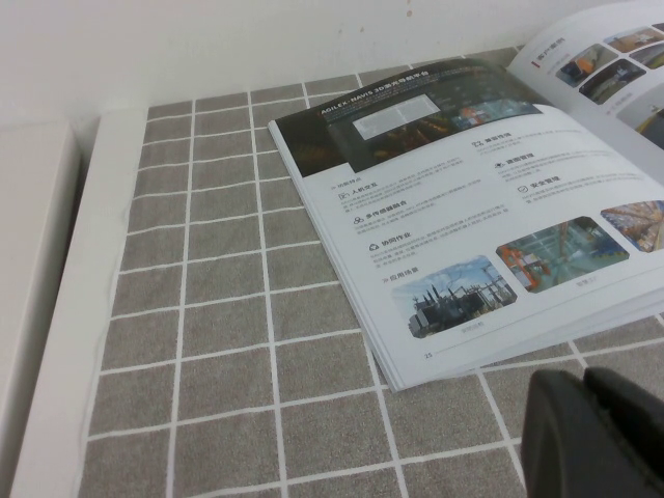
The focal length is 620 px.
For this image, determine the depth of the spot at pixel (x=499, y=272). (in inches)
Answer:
approx. 13.7 in
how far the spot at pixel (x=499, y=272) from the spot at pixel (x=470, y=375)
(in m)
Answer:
approx. 0.069 m
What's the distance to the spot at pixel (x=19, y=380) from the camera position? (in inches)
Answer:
approx. 13.7 in
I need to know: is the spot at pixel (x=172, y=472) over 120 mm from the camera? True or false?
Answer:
true
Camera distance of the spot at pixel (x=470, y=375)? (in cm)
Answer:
approx. 30.8 cm
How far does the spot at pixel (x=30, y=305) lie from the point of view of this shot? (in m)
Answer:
approx. 0.390 m
